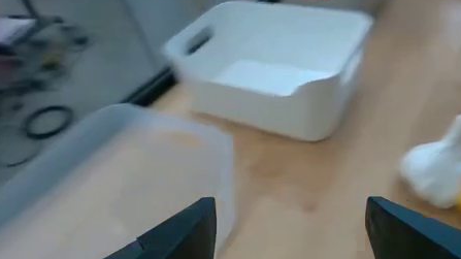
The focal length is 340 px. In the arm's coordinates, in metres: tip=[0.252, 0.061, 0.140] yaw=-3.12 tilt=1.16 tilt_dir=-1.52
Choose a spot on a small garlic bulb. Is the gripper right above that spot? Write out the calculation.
Small garlic bulb: pixel (437, 165)
Spot straight below the gripper: below the picture
Gap right in the picture ~ 0.121 m
Gap up in the picture ~ 0.118 m
Picture right, in the arm's axes = (cos(yaw), sin(yaw)) = (cos(-3.12), sin(-3.12)) = (-1.000, -0.022)
Picture up, in the arm's axes = (-sin(yaw), cos(yaw)) = (0.022, -1.000)
Move = gap right * picture right + gap up * picture up = 0.121 * (-1.000, -0.022) + 0.118 * (0.022, -1.000) = (-0.118, -0.121) m
Target = tip + move = (0.252, 0.061) + (-0.118, -0.121) = (0.134, -0.060) m
Length of the move = sqrt((-0.118)**2 + (-0.121)**2) = 0.169 m
Lined up (within 0.02 m)? 0.169 >= 0.02, so no
